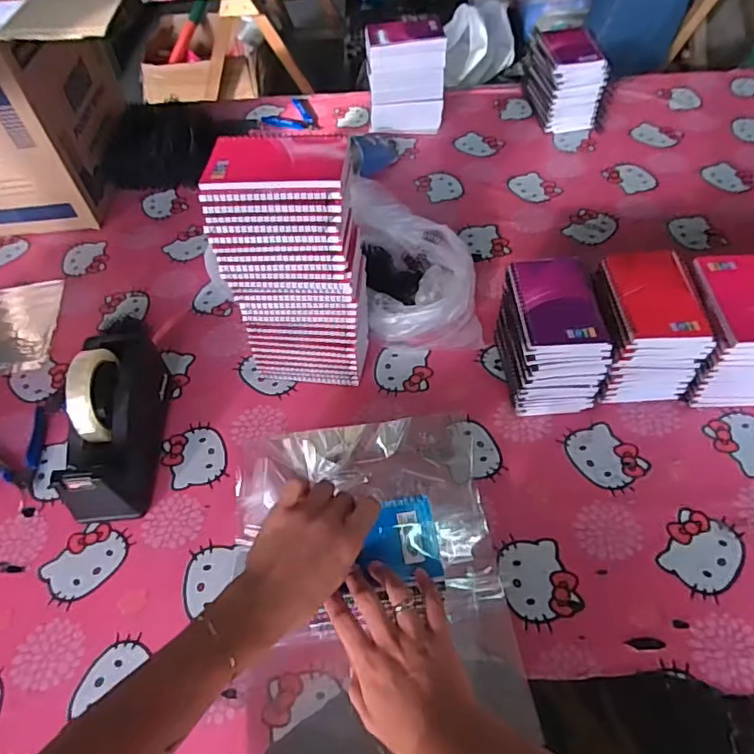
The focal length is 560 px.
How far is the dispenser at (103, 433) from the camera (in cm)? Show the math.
Edge pixels: (128, 316), (98, 522)
Actual size ≈ 23.6 cm
Apparent size = sqrt((128 - 98)^2 + (522 - 316)^2) = 208 px
Depth = focal length * actual size / apparent size = 560 * 23.6 / 208 = 63.5 cm
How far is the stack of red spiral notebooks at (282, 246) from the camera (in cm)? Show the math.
Edge pixels: (269, 138), (302, 382)
Actual size ≈ 28.1 cm
Apparent size = sqrt((302 - 269)^2 + (382 - 138)^2) = 246 px
Depth = focal length * actual size / apparent size = 560 * 28.1 / 246 = 64.0 cm
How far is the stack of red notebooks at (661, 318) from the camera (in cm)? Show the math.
Edge pixels: (654, 251), (654, 401)
Actual size ≈ 17.8 cm
Apparent size = 401 - 251 = 150 px
Depth = focal length * actual size / apparent size = 560 * 17.8 / 150 = 66.5 cm
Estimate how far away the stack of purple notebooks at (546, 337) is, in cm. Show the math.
Edge pixels: (553, 259), (553, 414)
Actual size ≈ 18.3 cm
Apparent size = 414 - 259 = 155 px
Depth = focal length * actual size / apparent size = 560 * 18.3 / 155 = 66.1 cm
